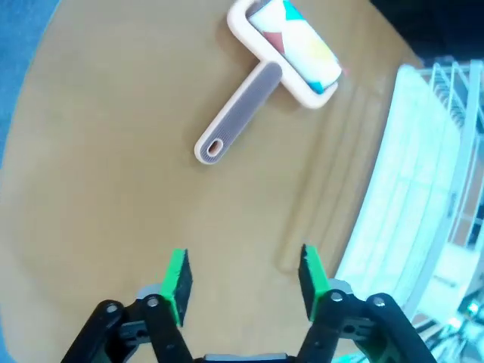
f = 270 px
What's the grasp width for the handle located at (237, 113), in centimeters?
It's about 2.7 cm across.

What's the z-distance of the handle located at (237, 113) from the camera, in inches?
It's about 9.8 in away.

